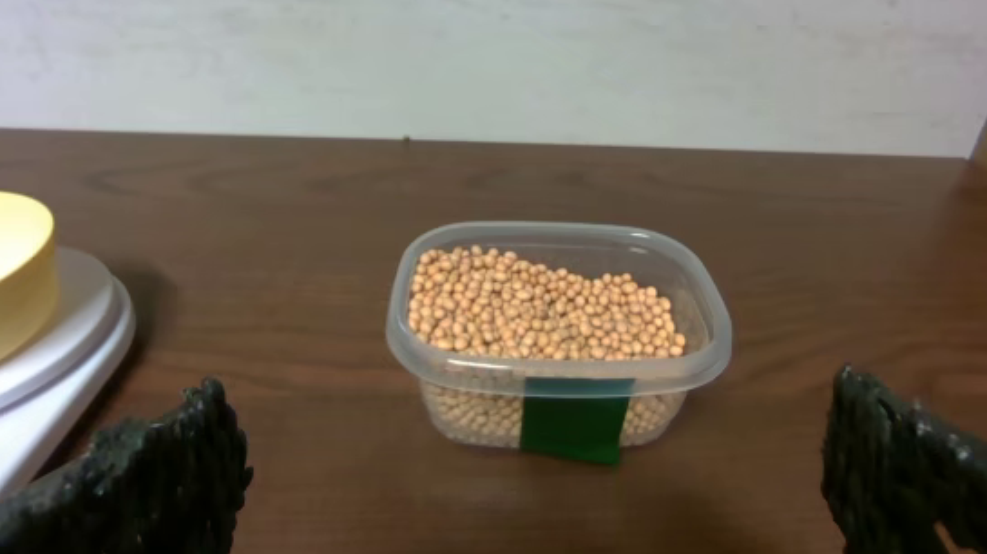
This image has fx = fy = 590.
Question: How big is the sideways gap from the hand to the pale yellow bowl at pixel (0, 225), and which way in meters? Number only. Count left as positive.
Answer: 0.270

Question: Test item: indicate whether the green label at pixel (571, 426) is located left or right of the gripper.
Answer: right

Question: How far is the pale yellow bowl at pixel (0, 225) from me, looking through this camera in meters? Number only.
Answer: 0.302

Question: Robot self-check: advance 0.2 m in gripper direction; still short of the green label at pixel (571, 426)? Write 1 for yes and 0 for no.
Answer: 0

